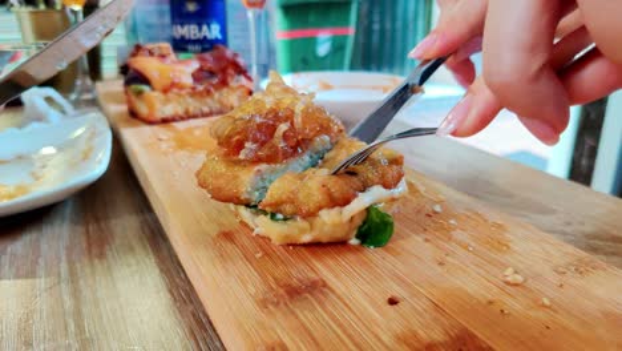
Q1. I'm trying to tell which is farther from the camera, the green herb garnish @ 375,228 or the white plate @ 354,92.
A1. The white plate.

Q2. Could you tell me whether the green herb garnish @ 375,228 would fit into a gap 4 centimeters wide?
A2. Yep.

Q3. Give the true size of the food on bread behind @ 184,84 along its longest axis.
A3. 9.0 centimeters.

